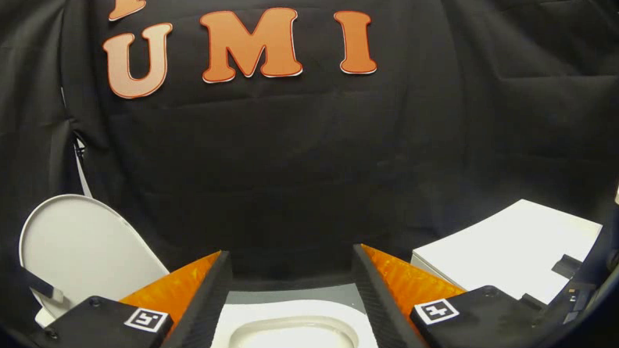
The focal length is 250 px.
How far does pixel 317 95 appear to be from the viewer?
3.256 ft

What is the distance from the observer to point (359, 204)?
4.044 ft

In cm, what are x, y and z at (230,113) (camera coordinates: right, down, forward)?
(-32.3, -28.1, 96.3)

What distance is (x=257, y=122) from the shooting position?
998 mm

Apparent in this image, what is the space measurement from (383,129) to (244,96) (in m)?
0.63

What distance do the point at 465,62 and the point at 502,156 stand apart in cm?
54.2

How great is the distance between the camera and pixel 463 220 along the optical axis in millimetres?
1244

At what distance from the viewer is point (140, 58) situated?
2.534ft

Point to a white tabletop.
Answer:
(513,246)

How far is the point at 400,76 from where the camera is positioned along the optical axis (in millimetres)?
1007

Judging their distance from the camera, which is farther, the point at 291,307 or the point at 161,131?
the point at 161,131

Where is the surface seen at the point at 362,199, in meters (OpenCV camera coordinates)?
(0.260, 0.144, 1.220)

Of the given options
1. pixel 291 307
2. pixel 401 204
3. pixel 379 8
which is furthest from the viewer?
pixel 401 204

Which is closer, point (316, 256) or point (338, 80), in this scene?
point (338, 80)

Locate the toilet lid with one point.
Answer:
(83,250)

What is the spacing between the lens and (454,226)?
1315mm

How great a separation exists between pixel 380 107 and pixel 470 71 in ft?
1.76

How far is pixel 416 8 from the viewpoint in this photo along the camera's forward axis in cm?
88.4

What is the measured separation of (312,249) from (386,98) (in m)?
0.96
